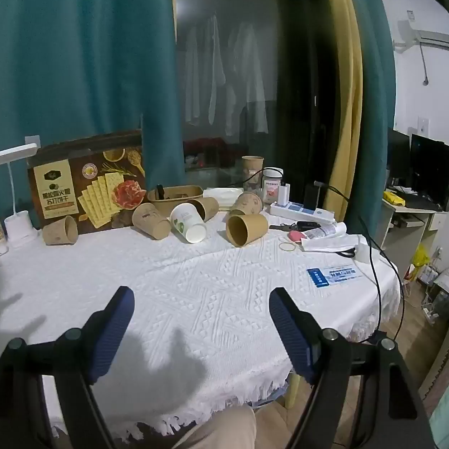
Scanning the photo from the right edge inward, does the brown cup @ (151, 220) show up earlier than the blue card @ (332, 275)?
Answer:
No
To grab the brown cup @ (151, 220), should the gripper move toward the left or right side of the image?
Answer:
Left
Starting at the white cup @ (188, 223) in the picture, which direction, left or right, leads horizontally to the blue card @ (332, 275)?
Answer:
Right
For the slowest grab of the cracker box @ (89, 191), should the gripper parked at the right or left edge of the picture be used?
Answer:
Right
